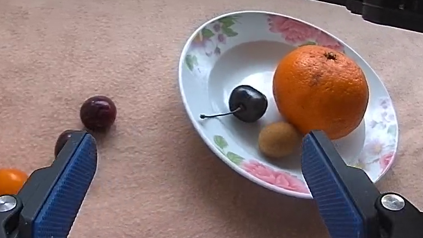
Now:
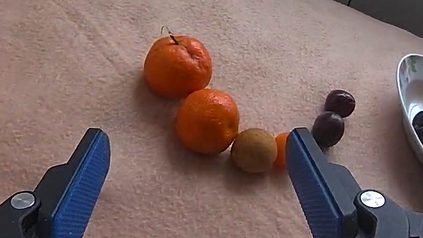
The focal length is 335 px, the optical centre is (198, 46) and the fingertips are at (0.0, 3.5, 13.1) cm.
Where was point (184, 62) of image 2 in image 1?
out of view
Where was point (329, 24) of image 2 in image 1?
[118, 13]
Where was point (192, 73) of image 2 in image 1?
out of view
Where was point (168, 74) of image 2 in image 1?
out of view
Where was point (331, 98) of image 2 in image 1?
[84, 110]
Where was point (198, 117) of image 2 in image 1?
out of view
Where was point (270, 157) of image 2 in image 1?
out of view
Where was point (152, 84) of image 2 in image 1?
out of view
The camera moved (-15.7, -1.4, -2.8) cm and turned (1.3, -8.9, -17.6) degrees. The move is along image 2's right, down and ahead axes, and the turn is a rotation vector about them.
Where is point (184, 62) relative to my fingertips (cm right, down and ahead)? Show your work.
Same point in image 1: out of view, so can't triangulate
Estimated depth ≈ 19.2 cm
Right of the camera = (x - centre x) * depth / focal length = (184 - 198) * 19.2 / 335 = -0.8 cm
Down from the camera = (y - centre y) * depth / focal length = (62 - 46) * 19.2 / 335 = 0.9 cm
From the fingertips = (right, down, depth) - fingertips = (-0.8, 0.9, 19.2) - (0.0, 3.5, 13.1) = (-0.8, -2.6, 6.1) cm
Between the fingers? no
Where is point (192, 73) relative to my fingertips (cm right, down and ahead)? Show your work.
Same point in image 1: out of view, so can't triangulate
Estimated depth ≈ 19.2 cm
Right of the camera = (x - centre x) * depth / focal length = (192 - 198) * 19.2 / 335 = -0.3 cm
Down from the camera = (y - centre y) * depth / focal length = (73 - 46) * 19.2 / 335 = 1.5 cm
From the fingertips = (right, down, depth) - fingertips = (-0.3, 1.5, 19.2) - (0.0, 3.5, 13.1) = (-0.3, -2.0, 6.1) cm
Between the fingers? no
